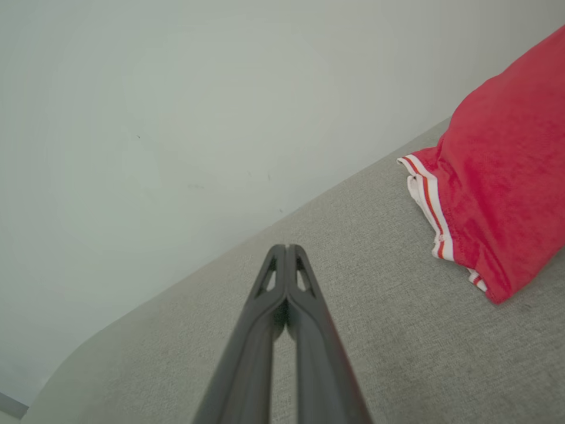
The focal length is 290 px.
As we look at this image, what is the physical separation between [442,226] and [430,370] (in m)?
0.09

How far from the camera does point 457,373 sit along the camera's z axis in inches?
6.19

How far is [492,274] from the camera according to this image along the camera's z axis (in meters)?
0.16

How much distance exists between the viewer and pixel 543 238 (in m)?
0.14

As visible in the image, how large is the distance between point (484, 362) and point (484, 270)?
0.166 ft

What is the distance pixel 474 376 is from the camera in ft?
0.50

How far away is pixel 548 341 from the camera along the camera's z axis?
5.56 inches

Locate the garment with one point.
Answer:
[532, 176]

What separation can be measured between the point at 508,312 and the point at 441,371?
0.05 meters

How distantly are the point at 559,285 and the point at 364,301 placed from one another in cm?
12.4

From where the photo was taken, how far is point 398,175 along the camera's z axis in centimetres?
33.4

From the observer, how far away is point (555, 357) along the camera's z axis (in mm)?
135

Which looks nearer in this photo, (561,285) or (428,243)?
(561,285)

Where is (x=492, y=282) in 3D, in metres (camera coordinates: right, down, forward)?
(0.120, 0.040, 0.161)

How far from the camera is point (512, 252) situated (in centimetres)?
15.4

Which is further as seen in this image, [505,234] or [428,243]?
[428,243]

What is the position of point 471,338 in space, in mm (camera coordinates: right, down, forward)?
(111, 75, 165)
